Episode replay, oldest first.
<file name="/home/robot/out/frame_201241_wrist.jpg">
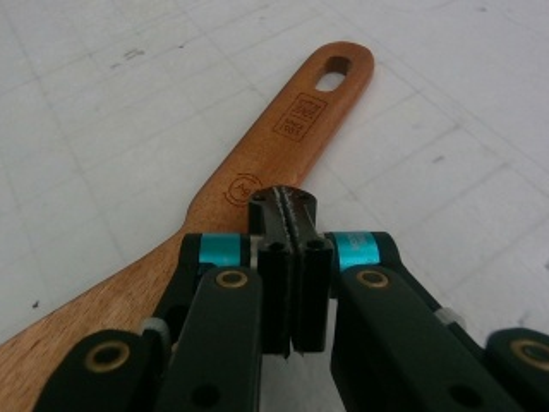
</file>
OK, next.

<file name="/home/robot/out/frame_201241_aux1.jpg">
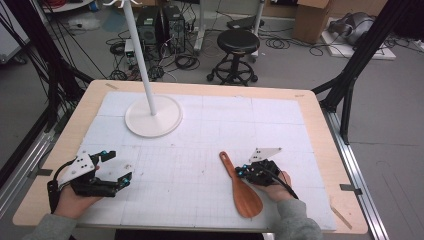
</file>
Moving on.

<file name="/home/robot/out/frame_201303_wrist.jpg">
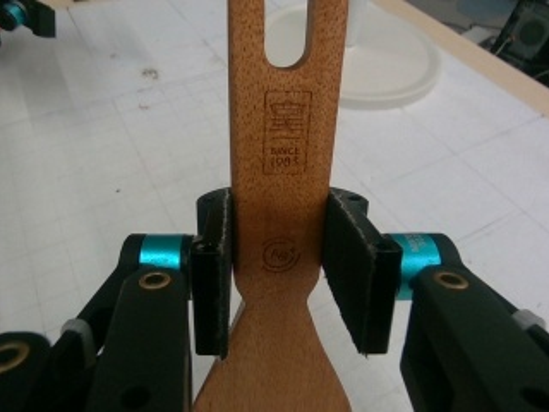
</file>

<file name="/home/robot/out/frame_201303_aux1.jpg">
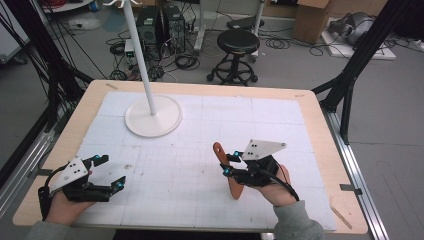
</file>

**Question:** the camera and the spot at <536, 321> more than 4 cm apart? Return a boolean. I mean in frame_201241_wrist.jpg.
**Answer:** true

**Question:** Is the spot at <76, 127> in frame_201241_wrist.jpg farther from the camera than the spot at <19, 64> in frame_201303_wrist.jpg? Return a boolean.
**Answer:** false

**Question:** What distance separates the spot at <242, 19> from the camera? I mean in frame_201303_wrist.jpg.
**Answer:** 8.0 cm

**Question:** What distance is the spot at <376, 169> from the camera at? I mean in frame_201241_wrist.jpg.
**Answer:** 12.2 cm

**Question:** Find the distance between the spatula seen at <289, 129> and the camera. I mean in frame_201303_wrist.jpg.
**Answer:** 8.7 cm

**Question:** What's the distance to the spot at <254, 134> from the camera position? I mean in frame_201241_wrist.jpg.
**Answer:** 10.9 cm

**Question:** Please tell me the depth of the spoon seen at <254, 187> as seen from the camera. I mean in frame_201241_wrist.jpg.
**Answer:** 9.8 cm

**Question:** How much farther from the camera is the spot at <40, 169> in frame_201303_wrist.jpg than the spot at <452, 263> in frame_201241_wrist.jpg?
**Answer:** 17.0 cm

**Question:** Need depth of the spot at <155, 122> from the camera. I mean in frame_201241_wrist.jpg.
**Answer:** 13.3 cm

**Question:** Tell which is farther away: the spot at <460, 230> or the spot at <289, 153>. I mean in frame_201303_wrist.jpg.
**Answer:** the spot at <460, 230>

